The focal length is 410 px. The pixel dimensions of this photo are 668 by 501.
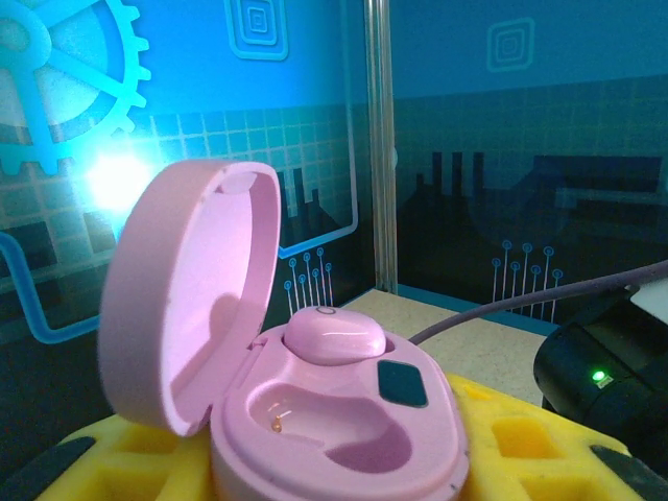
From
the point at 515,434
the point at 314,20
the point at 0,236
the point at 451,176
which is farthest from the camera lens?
the point at 451,176

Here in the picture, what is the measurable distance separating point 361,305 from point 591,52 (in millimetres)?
583

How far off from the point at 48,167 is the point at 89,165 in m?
0.043

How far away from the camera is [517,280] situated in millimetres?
770

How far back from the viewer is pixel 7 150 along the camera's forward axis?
1.434 ft

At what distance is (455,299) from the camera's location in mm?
872

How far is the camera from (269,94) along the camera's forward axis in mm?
673

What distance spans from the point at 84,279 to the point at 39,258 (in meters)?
0.055

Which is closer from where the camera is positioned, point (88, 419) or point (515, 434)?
point (515, 434)

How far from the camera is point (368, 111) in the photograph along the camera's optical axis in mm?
852

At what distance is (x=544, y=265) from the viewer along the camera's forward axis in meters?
0.729

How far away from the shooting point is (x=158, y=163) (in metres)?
0.557

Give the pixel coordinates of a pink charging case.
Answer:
(344, 434)

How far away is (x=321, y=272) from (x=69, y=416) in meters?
0.476

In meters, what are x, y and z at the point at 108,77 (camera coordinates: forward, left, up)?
(0.497, 0.279, 0.213)

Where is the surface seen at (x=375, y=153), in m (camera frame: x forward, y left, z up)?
(0.871, -0.089, 0.206)

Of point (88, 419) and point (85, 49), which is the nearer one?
point (85, 49)

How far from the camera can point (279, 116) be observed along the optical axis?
694 millimetres
